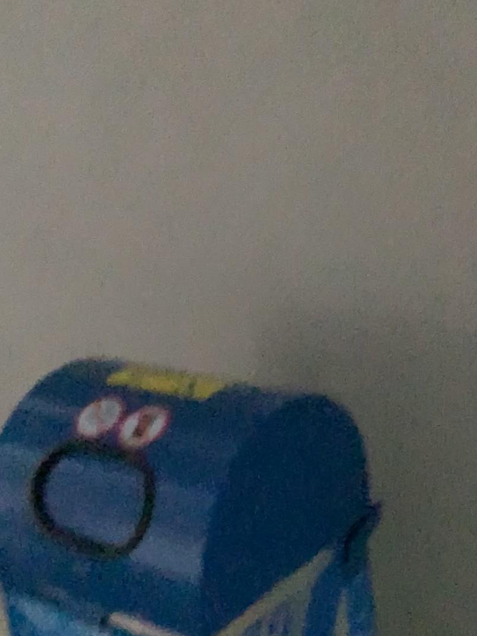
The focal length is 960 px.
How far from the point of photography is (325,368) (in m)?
1.56

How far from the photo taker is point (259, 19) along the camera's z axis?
4.66 ft

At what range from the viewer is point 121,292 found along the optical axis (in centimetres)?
177

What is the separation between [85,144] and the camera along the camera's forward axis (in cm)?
170

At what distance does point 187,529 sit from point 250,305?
602 millimetres

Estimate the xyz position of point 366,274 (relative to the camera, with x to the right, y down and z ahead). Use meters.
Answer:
(0.19, -0.07, 1.46)

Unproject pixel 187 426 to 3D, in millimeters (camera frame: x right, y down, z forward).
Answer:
(-60, 128, 1132)

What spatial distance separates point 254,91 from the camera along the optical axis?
1465mm

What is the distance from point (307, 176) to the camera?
1460mm

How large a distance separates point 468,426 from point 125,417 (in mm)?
551

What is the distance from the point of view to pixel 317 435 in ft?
3.98

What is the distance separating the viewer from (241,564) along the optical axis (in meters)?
1.10

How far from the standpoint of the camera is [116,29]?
5.16ft

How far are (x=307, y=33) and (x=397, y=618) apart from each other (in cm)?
96

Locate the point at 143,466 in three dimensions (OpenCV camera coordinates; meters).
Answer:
(-0.11, 0.17, 1.13)
